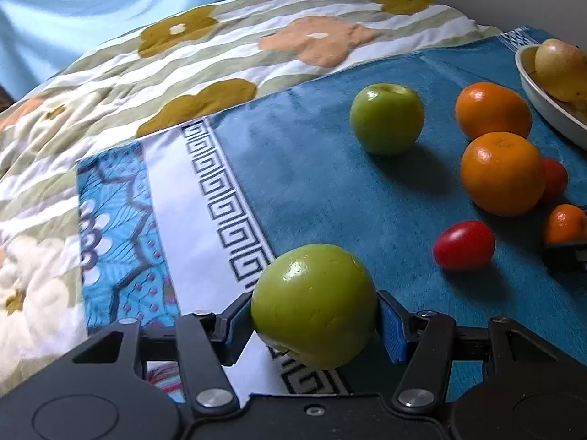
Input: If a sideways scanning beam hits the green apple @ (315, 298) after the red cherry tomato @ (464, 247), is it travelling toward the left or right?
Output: left
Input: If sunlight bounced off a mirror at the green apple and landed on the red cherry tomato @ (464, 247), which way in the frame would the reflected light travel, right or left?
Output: right
